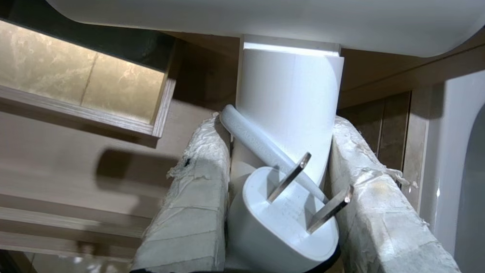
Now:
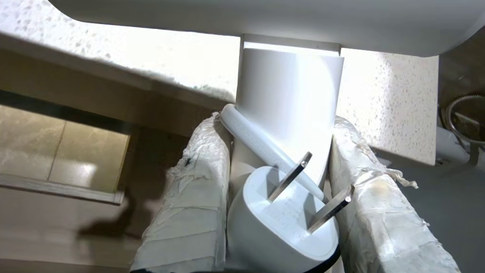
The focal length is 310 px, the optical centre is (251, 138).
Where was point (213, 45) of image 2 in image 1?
out of view
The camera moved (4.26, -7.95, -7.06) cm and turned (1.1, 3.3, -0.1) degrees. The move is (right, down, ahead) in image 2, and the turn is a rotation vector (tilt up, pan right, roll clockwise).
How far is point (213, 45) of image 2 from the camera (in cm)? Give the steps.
In image 1: out of view, so can't triangulate
Estimated depth ≈ 30.9 cm
